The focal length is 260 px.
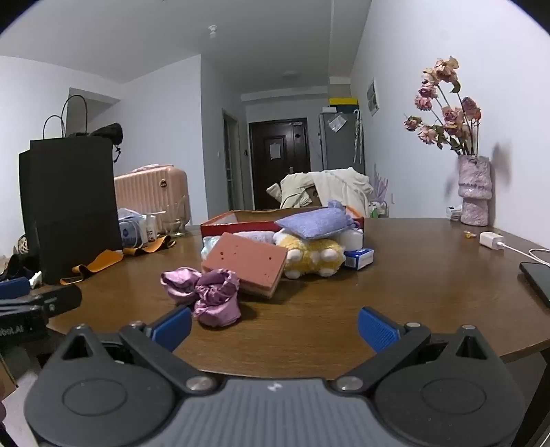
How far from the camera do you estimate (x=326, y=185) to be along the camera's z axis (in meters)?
1.372

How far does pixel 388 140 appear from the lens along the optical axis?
1.898m

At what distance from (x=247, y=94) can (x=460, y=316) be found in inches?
201.70

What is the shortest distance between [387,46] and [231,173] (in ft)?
10.570

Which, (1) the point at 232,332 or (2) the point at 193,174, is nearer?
(1) the point at 232,332

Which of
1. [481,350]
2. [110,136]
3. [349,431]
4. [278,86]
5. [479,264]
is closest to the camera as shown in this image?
[349,431]

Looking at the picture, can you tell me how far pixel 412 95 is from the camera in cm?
118.5

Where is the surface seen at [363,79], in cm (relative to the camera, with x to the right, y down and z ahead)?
(100.1, -195.1, 235.2)

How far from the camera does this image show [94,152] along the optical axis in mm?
487

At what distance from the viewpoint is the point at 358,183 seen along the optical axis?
51.36 inches

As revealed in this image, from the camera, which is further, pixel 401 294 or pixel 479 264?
pixel 479 264

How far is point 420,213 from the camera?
1.379 meters

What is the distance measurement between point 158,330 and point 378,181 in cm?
265.1

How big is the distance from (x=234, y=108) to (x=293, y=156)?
148.8 centimetres

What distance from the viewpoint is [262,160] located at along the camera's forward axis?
4.876 m

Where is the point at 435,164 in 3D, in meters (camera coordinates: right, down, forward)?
(0.828, -0.435, 1.091)

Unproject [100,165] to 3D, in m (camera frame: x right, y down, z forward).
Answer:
(-0.447, -0.211, 0.515)

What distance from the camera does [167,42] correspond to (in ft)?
6.645

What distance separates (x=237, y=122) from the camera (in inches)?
161.65

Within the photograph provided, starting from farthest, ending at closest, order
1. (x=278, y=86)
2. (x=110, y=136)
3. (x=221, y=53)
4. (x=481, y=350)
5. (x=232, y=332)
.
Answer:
(x=278, y=86) > (x=221, y=53) > (x=110, y=136) > (x=232, y=332) > (x=481, y=350)

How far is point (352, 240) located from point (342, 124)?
3.053 m

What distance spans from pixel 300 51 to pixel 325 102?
1761 millimetres

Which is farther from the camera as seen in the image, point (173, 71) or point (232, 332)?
point (173, 71)
